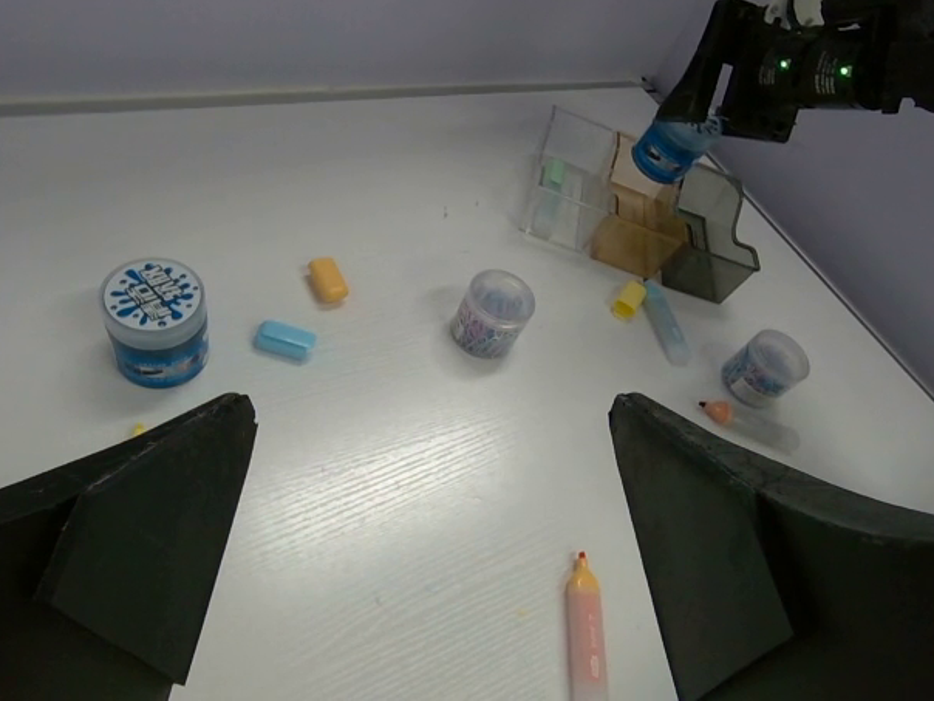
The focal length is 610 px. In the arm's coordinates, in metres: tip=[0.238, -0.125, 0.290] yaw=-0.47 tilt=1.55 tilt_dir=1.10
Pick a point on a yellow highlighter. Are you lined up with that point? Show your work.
Yellow highlighter: pixel (323, 274)
Going straight down, the gripper lands at: (317, 640)
Offset right in the image ≈ -0.034 m
Offset up in the image ≈ 0.276 m
Image right, in the arm's axes = (cos(yaw), sin(yaw)) = (cos(-0.47), sin(-0.47)) = (0.892, -0.453)
Image up, in the arm's axes = (-sin(yaw), cos(yaw)) = (0.453, 0.892)
Move = offset right × image right + offset up × image up = -0.034 × (0.892, -0.453) + 0.276 × (0.453, 0.892) = (0.095, 0.262) m
Target = tip + move = (0.238, -0.125) + (0.095, 0.262) = (0.333, 0.137) m
Length of the move = √(0.095² + 0.262²) = 0.279 m
Lined up (within 0.02 m)? 0.279 ≥ 0.02, so no
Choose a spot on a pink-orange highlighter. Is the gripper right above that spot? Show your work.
Pink-orange highlighter: pixel (585, 632)
Going straight down, the gripper lands at: (317, 640)
Offset right in the image ≈ 0.176 m
Offset up in the image ≈ 0.014 m
Image right, in the arm's axes = (cos(yaw), sin(yaw)) = (cos(-0.47), sin(-0.47)) = (0.892, -0.453)
Image up, in the arm's axes = (-sin(yaw), cos(yaw)) = (0.453, 0.892)
Move = offset right × image right + offset up × image up = 0.176 × (0.892, -0.453) + 0.014 × (0.453, 0.892) = (0.163, -0.067) m
Target = tip + move = (0.238, -0.125) + (0.163, -0.067) = (0.401, -0.192) m
Length of the move = √(0.163² + (-0.067)²) = 0.176 m
Lined up (within 0.02 m)? 0.176 ≥ 0.02, so no
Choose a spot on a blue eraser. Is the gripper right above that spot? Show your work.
Blue eraser: pixel (280, 338)
Going straight down, the gripper lands at: (317, 640)
Offset right in the image ≈ -0.057 m
Offset up in the image ≈ 0.204 m
Image right, in the arm's axes = (cos(yaw), sin(yaw)) = (cos(-0.47), sin(-0.47)) = (0.892, -0.453)
Image up, in the arm's axes = (-sin(yaw), cos(yaw)) = (0.453, 0.892)
Move = offset right × image right + offset up × image up = -0.057 × (0.892, -0.453) + 0.204 × (0.453, 0.892) = (0.042, 0.208) m
Target = tip + move = (0.238, -0.125) + (0.042, 0.208) = (0.280, 0.083) m
Length of the move = √(0.042² + 0.208²) = 0.212 m
Lined up (within 0.02 m)? 0.212 ≥ 0.02, so no
